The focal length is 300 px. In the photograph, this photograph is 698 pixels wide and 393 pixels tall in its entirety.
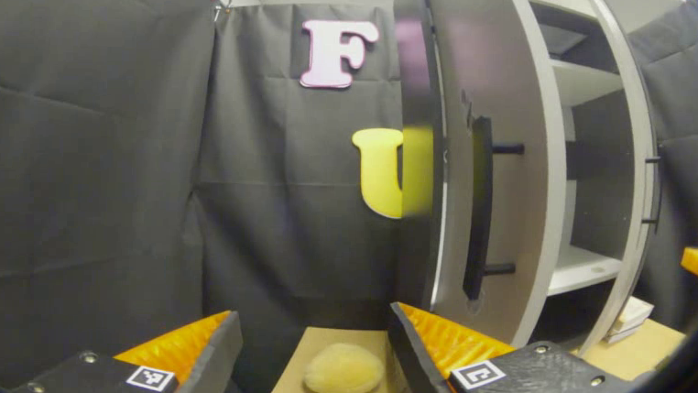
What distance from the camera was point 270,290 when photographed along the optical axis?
0.90 m

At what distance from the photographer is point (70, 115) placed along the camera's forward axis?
0.39m

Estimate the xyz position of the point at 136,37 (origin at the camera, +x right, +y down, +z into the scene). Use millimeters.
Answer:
(-582, -492, 537)

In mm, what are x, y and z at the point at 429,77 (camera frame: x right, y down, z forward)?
(131, -206, 412)

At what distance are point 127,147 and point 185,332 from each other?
0.71m

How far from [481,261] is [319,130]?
0.78 meters

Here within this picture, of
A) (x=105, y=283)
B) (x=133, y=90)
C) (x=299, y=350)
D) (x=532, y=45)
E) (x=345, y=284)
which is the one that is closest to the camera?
(x=532, y=45)

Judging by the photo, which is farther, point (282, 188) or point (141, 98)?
point (282, 188)

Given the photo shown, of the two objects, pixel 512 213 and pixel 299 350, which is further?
pixel 299 350

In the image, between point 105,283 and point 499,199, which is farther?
point 105,283

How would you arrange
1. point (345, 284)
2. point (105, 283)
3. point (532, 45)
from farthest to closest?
point (345, 284), point (105, 283), point (532, 45)

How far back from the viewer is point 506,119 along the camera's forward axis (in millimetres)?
217

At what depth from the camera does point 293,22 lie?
3.065 ft

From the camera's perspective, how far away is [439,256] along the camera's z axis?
43.6 centimetres

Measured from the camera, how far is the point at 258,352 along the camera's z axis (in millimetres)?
932

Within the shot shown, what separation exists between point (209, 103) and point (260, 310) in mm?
833

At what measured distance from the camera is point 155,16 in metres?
0.58

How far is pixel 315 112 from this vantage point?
0.90 metres

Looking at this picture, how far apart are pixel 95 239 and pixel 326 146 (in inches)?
28.35

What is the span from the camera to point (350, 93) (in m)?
0.91

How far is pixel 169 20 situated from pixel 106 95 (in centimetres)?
41.5

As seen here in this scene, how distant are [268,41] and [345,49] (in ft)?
0.97

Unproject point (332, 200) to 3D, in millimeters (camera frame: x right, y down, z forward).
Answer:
(-48, 13, 892)
